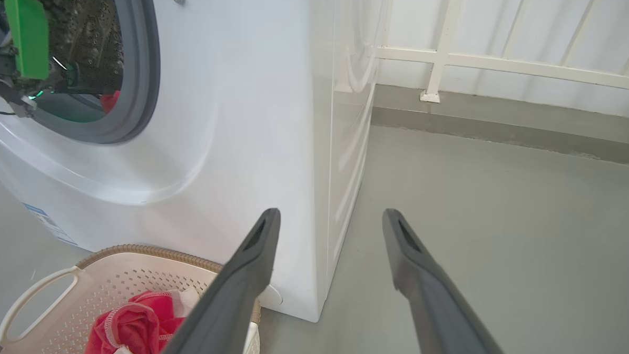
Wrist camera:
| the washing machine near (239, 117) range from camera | 212 mm |
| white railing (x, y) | (512, 68) |
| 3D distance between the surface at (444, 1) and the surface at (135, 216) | 1153 mm |
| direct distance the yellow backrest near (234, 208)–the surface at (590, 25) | no yellow backrest in this image |
